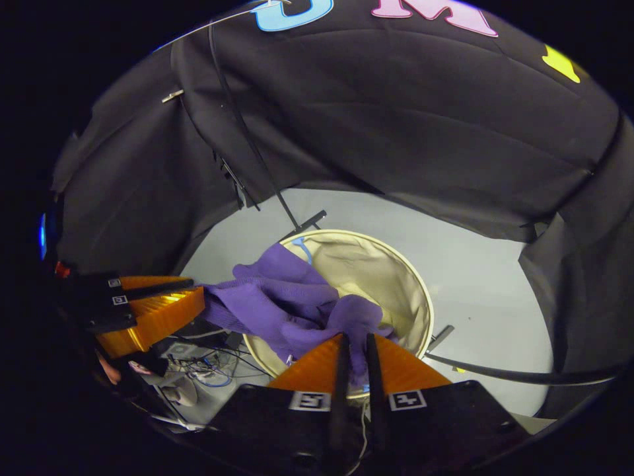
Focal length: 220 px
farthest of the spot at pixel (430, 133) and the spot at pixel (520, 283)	the spot at pixel (520, 283)
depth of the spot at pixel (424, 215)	951 millimetres
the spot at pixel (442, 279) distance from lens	787 millimetres
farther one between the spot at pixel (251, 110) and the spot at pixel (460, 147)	the spot at pixel (251, 110)
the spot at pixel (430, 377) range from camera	73 millimetres
